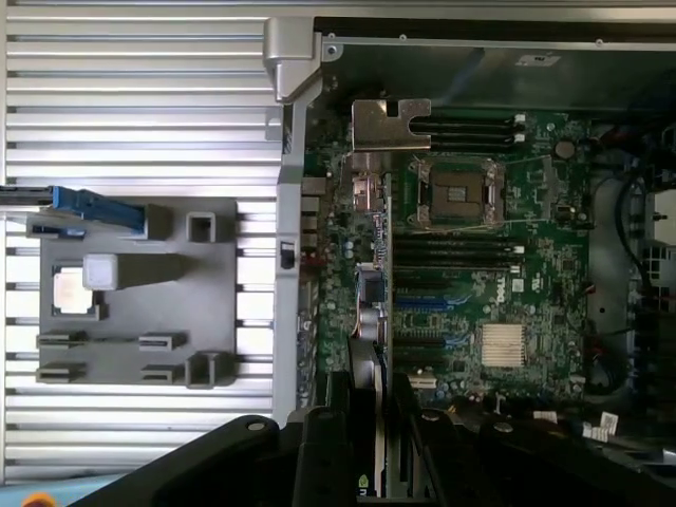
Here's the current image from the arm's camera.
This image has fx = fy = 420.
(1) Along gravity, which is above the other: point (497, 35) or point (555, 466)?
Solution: Point (555, 466).
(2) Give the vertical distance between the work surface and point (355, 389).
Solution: Approximately 0.323 meters.
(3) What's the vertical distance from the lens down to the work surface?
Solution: Approximately 0.458 meters.
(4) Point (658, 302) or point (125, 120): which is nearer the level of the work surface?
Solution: Point (125, 120).
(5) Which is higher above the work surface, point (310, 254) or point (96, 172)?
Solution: Point (310, 254).
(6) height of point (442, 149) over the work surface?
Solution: Approximately 0.018 meters.
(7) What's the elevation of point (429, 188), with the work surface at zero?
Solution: Approximately 0.019 meters.
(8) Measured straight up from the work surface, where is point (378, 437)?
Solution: Approximately 0.324 meters.
